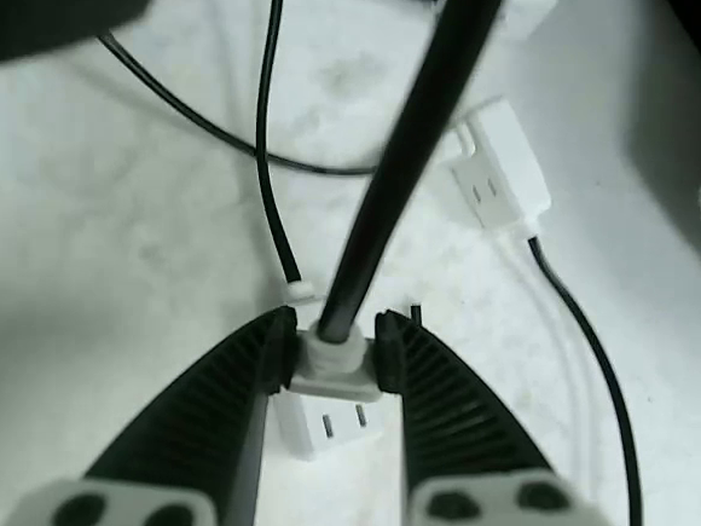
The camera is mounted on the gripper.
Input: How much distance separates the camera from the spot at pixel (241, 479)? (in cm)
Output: 8.7cm
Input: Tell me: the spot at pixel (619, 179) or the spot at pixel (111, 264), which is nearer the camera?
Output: the spot at pixel (111, 264)
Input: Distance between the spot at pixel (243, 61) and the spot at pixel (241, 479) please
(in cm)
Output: 18.8cm
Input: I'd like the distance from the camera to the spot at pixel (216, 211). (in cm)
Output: 20.6cm
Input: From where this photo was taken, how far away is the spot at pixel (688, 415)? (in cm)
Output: 28.2cm
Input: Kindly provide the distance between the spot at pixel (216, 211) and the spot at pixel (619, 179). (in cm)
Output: 22.7cm
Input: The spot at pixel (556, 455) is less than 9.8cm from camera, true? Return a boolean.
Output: false
